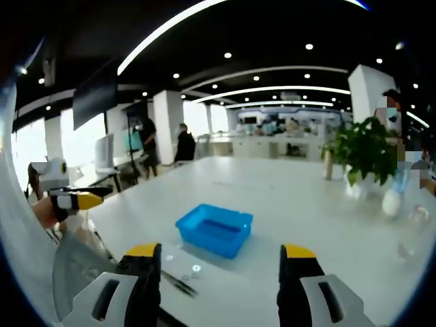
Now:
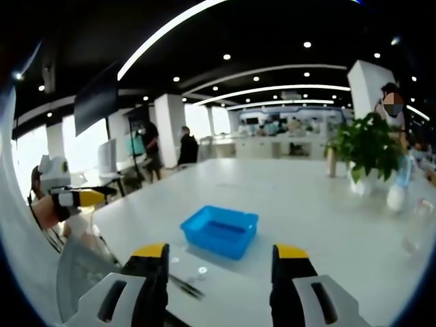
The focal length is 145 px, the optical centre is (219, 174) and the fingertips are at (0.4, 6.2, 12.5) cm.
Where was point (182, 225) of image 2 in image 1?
[177, 222]
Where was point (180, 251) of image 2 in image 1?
[174, 249]
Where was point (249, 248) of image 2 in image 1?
[244, 247]
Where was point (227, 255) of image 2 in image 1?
[222, 253]
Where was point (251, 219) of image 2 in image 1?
[245, 218]
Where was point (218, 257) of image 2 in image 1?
[212, 255]
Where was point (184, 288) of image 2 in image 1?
[178, 286]
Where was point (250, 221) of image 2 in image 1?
[245, 221]
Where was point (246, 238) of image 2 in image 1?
[240, 238]
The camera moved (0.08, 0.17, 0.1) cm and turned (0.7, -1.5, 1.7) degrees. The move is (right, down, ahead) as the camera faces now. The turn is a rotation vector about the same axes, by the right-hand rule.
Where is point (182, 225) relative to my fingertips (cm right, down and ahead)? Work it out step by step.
Match in image 1: (177, 222)
Lens distortion: small
With the camera's turn undone = (177, 222) rotated by (-0.7, 1.5, -1.7) degrees = (182, 225)
Shift in x = 182 − 182 = 0 px, too small to triangulate
Depth by eye ≈ 34.7 cm
Right of the camera ≈ -9.6 cm
Down from the camera ≈ 13.1 cm
From the fingertips = (right, down, depth) − fingertips = (-9.6, 13.1, 34.7) − (0.4, 6.2, 12.5) = (-10.0, 6.9, 22.2) cm
Between the fingers? no
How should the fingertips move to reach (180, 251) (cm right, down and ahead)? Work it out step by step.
Match in image 1: (174, 249)
Lens distortion: too large to triangulate
Depth by eye ≈ 31.9 cm
Right of the camera ≈ -10.0 cm
Down from the camera ≈ 19.6 cm
From the fingertips = (right, down, depth) − fingertips = (-10.0, 19.6, 31.9) − (0.4, 6.2, 12.5) = (-10.4, 13.4, 19.4) cm
Between the fingers? no
